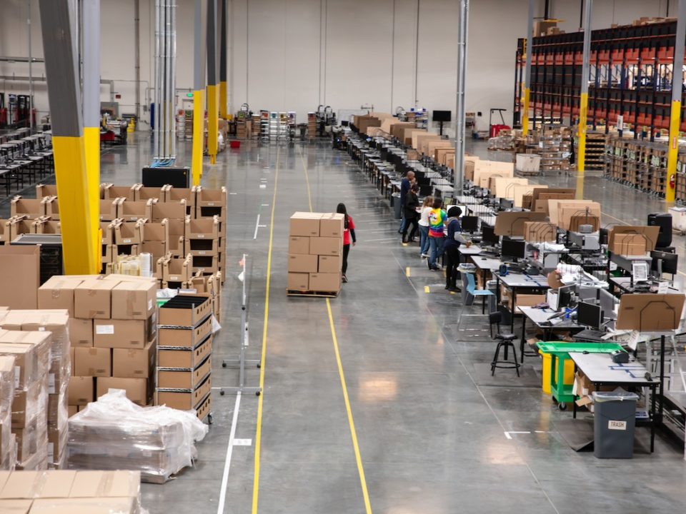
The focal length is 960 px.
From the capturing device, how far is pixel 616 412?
948 cm

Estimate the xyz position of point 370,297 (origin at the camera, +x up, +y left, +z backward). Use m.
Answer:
(-0.68, -0.46, -16.15)

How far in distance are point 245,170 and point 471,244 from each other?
18.6m

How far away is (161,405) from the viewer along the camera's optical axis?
9.60m

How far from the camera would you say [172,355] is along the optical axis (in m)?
9.79

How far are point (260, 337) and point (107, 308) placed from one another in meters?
4.35

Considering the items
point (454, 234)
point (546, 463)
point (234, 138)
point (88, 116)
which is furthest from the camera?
point (234, 138)

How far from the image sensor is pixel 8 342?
764 cm

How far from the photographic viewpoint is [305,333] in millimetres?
13826

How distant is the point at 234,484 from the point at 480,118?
45.6m

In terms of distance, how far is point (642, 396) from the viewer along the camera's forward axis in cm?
1102

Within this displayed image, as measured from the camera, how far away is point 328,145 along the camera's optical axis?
46.5m

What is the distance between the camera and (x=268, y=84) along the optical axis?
50.4 metres

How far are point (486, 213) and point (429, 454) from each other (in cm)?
1072

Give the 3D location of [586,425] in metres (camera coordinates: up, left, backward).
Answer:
(-1.83, -2.64, -10.40)

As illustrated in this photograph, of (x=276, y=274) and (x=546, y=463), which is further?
(x=276, y=274)

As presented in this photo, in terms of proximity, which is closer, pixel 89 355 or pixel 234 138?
pixel 89 355

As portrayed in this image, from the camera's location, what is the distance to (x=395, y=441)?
9.85 metres

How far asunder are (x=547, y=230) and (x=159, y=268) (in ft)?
21.6

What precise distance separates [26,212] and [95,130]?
345cm

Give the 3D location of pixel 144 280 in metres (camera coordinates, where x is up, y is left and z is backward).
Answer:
(-0.25, 2.05, -9.93)

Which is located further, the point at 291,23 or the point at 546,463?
the point at 291,23

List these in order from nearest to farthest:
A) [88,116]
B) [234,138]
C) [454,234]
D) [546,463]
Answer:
[546,463] → [88,116] → [454,234] → [234,138]
